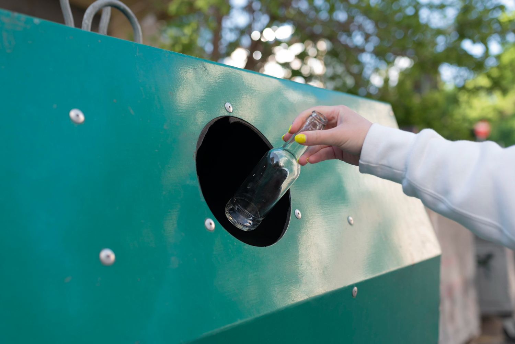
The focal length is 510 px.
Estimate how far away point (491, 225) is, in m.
0.481
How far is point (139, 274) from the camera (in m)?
0.485
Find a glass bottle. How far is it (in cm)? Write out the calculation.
Pixel: (269, 180)
Edge pixels: (234, 224), (321, 114)
Size in the image = √((321 − 234)² + (224 − 114)²) = 140 px
Physical size ≈ 17.5 cm
Distance from the camera = focal length × physical size / size in the image = 510 × 17.5 / 140 = 63.8 cm
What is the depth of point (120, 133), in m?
0.512
